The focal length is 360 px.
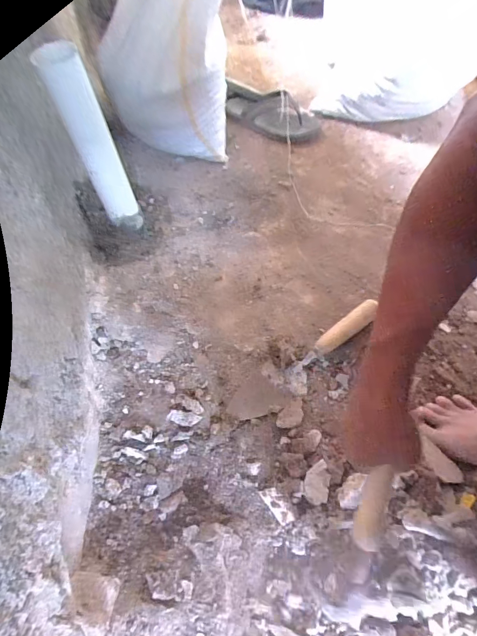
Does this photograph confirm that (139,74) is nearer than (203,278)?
No

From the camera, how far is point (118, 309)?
61.9cm

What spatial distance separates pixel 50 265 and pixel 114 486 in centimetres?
31.5

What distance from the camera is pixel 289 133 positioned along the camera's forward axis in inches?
33.62

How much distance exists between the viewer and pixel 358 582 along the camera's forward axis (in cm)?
38.5

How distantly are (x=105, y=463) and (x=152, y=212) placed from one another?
0.494m

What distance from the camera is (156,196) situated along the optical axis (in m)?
0.777

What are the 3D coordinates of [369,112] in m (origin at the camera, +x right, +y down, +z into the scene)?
(0.308, -0.483, 0.839)

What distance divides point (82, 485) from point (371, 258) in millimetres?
602

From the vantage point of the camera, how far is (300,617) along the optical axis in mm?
436

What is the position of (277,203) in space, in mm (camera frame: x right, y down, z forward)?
(85, -250, 785)

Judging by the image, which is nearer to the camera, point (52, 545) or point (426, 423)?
point (52, 545)

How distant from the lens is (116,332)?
60.6cm

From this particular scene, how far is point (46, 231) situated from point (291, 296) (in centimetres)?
41.0

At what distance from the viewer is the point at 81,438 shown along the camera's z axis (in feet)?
1.539

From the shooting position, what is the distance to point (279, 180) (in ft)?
2.682

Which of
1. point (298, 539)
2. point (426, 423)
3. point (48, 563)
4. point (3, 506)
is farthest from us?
point (426, 423)

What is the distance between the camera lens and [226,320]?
640 millimetres

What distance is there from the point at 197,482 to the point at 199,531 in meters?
0.073

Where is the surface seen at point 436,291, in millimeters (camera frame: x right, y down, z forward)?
(178, -24, 323)

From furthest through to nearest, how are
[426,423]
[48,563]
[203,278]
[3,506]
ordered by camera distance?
[203,278]
[426,423]
[48,563]
[3,506]

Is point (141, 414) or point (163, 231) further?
point (163, 231)

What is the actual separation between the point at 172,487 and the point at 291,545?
177mm
